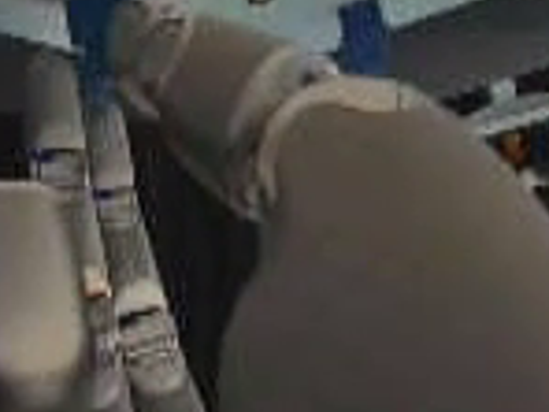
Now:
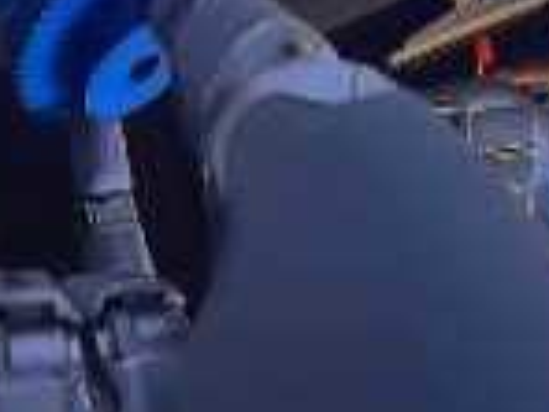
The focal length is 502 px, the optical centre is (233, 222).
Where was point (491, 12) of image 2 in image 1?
[522, 113]
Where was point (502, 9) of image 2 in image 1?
[536, 110]
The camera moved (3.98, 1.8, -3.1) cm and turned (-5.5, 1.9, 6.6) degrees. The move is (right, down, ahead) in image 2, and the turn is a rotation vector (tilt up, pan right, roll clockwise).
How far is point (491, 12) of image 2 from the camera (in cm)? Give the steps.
In image 1: (522, 113)
Lens distortion: too large to triangulate
Depth ≈ 140.0 cm
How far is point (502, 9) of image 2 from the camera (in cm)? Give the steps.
In image 1: (536, 110)
Lens distortion: too large to triangulate
Depth ≈ 137.5 cm
